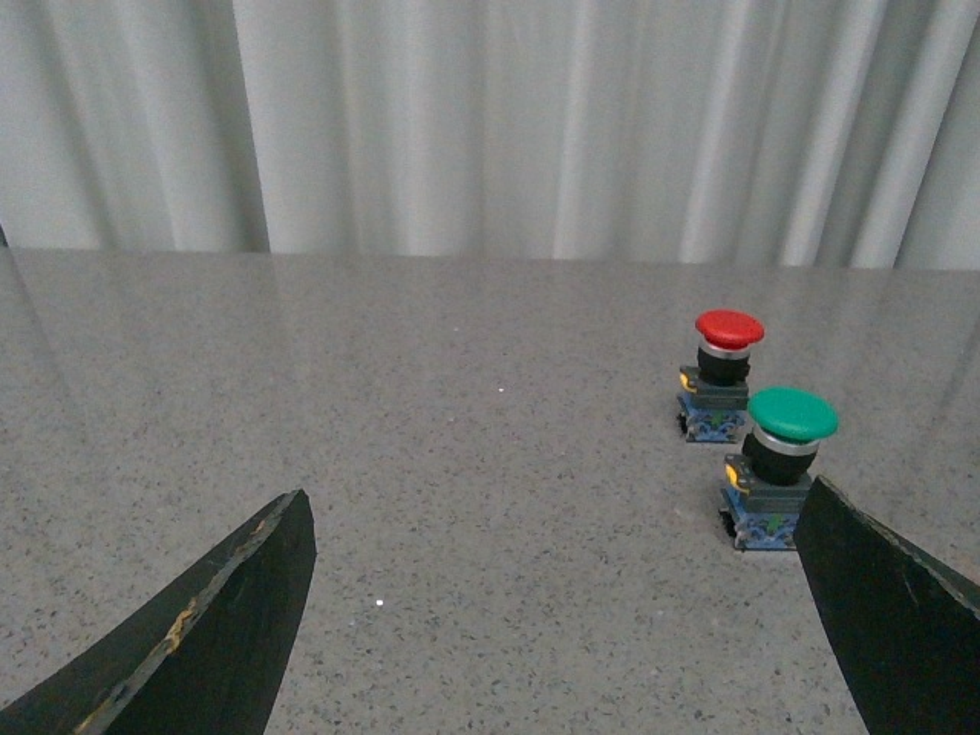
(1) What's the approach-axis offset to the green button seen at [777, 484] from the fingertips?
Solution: 14.4 cm
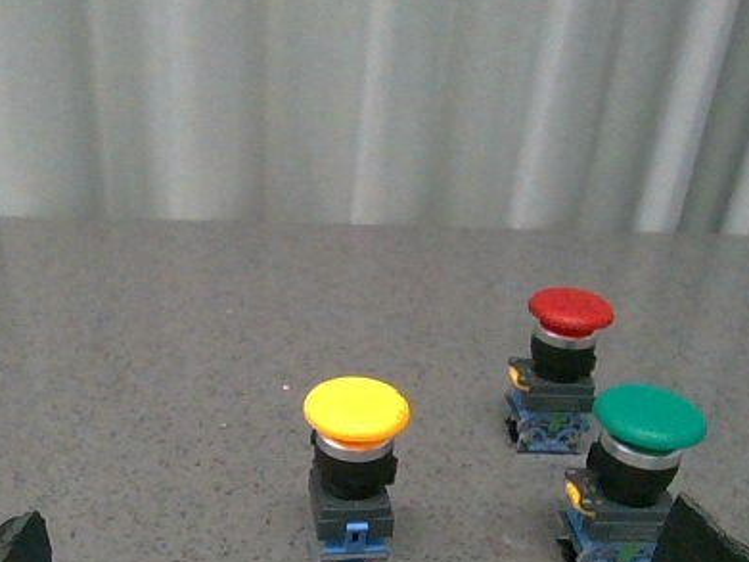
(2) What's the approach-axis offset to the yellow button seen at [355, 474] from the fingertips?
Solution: 14.7 cm
